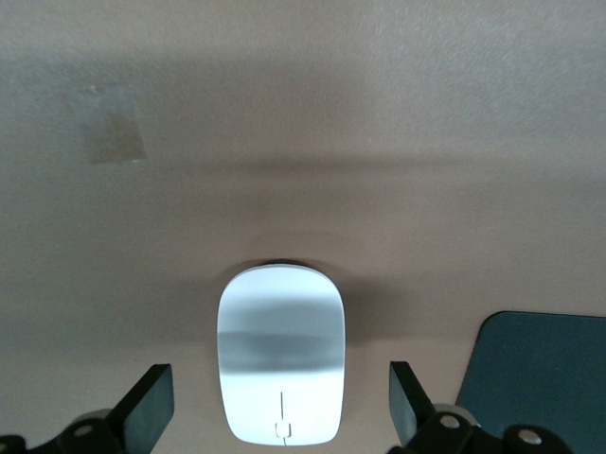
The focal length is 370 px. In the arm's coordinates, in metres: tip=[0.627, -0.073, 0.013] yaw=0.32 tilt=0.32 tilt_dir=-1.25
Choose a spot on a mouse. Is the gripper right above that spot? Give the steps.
Mouse: pixel (280, 319)
Where the gripper would land: (284, 352)
Error right in the image: about -0.002 m
Error up in the image: about 0.017 m
Image right, in the arm's axes = (cos(yaw), sin(yaw)) = (cos(0.32), sin(0.32)) = (0.949, 0.315)
Image up, in the arm's axes = (-sin(yaw), cos(yaw)) = (-0.315, 0.949)
Move = error right * image right + error up * image up = -0.002 * (0.949, 0.315) + 0.017 * (-0.315, 0.949) = (-0.007, 0.016) m
Target = tip + move = (0.627, -0.073) + (-0.007, 0.016) = (0.620, -0.057) m
Length of the move = sqrt((-0.007)^2 + 0.016^2) = 0.017 m
Lined up (within 0.02 m)? 0.017 < 0.02, so yes
